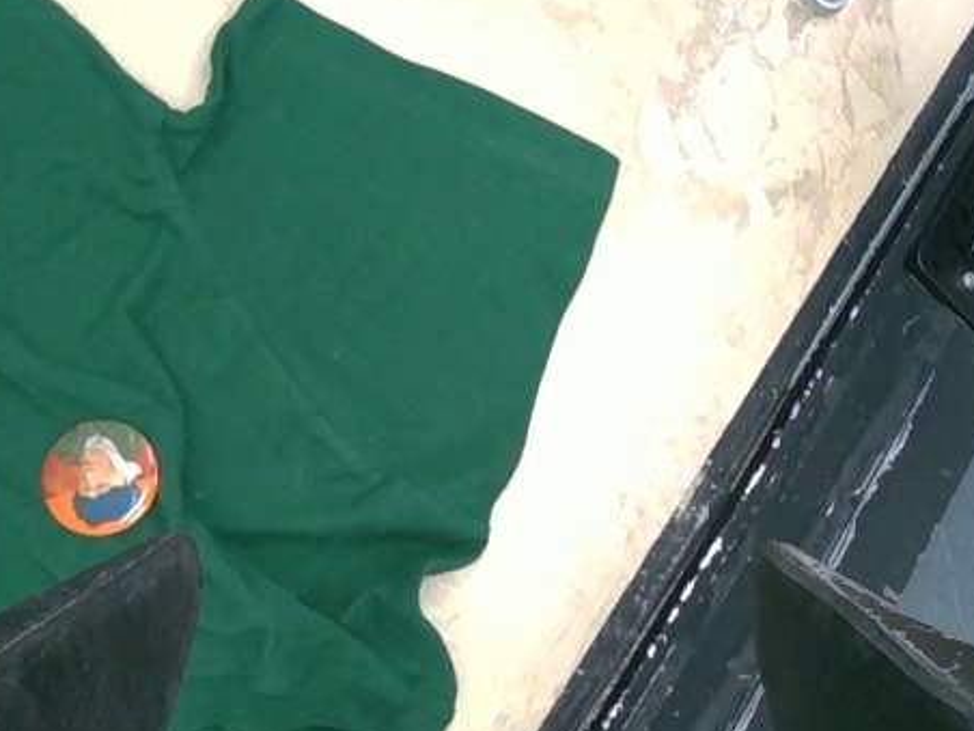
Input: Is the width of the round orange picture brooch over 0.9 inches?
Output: yep
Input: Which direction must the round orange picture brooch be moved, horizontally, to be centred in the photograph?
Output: right
